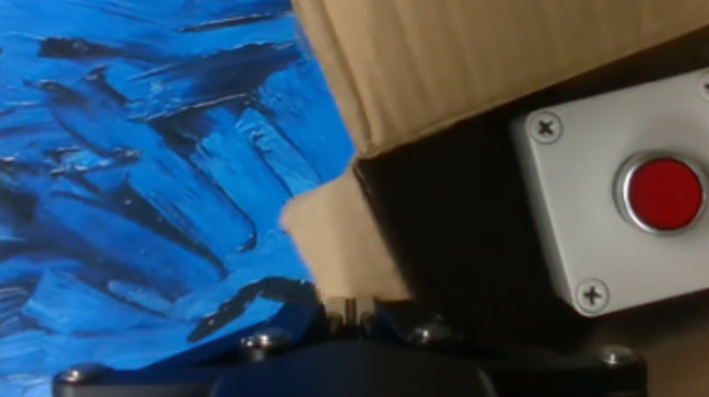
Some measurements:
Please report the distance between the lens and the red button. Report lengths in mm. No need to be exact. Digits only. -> 282
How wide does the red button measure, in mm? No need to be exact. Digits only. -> 24
